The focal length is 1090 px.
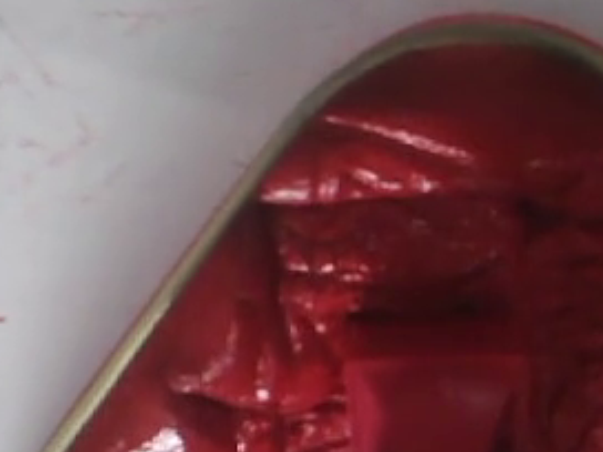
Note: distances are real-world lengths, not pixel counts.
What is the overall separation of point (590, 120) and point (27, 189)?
0.076 metres

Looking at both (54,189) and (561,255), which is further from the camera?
(54,189)

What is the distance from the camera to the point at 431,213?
12.3 cm

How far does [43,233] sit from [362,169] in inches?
2.04

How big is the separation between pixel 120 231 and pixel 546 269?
0.199 ft

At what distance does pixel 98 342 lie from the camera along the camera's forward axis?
158 millimetres

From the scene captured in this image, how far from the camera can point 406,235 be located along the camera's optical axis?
0.123 metres

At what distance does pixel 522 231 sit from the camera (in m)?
0.123

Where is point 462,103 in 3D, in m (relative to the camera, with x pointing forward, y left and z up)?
(0.123, -0.018, 0.014)

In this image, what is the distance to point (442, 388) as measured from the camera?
0.103 m

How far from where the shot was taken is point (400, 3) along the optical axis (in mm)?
142

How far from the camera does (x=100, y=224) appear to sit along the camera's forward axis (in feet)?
0.502

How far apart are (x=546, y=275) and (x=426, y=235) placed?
15mm

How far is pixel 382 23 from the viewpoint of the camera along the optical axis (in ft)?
0.468

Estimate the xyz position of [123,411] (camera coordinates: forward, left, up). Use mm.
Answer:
(131, 21, -22)

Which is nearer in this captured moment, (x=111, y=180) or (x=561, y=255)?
(x=561, y=255)

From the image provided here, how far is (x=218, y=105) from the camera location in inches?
5.81

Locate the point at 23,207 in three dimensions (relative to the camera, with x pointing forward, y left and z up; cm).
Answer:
(15.3, 3.7, 0.2)

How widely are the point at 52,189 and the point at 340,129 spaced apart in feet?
0.155

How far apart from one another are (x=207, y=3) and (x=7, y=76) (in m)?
0.028
